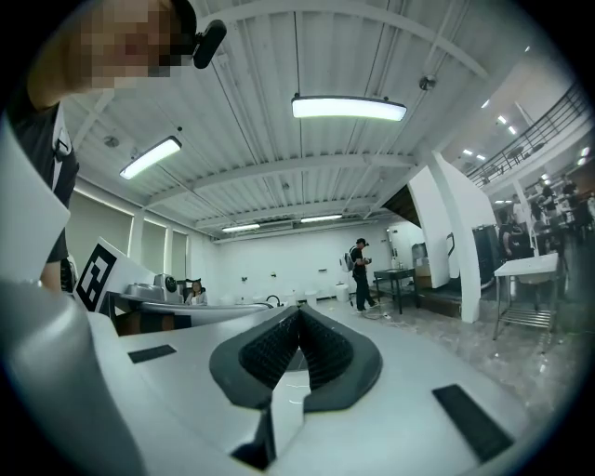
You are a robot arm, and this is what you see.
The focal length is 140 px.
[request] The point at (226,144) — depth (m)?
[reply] 1.55 m
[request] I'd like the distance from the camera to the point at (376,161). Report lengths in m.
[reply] 1.99 m
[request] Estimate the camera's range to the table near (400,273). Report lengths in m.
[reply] 2.35 m
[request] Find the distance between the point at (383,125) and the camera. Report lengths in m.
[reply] 1.44 m
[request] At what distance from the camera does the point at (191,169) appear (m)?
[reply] 1.80 m
